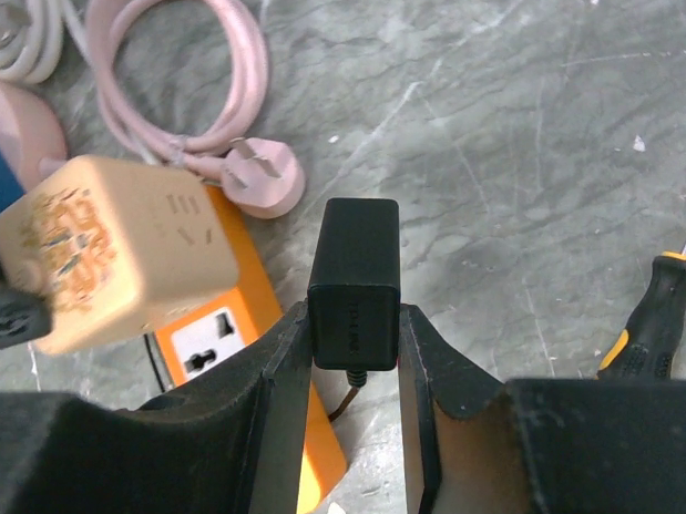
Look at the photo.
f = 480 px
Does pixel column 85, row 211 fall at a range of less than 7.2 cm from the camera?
Nope
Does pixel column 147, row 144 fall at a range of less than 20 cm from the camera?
Nope
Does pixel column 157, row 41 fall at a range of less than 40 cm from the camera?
Yep
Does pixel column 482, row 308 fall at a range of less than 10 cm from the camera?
Nope
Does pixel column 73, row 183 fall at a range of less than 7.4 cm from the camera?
Nope
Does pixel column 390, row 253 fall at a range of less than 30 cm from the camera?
Yep
